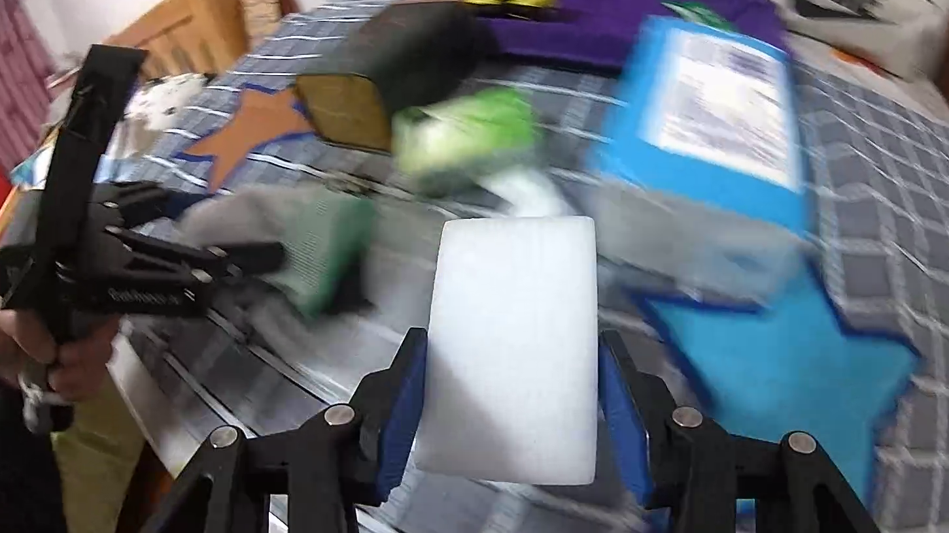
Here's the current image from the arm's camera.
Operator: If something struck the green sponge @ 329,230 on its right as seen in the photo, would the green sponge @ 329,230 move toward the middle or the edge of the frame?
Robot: the edge
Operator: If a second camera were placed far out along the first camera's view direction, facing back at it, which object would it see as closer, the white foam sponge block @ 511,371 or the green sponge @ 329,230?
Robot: the green sponge
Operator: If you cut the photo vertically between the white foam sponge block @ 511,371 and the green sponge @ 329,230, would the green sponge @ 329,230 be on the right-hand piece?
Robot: no
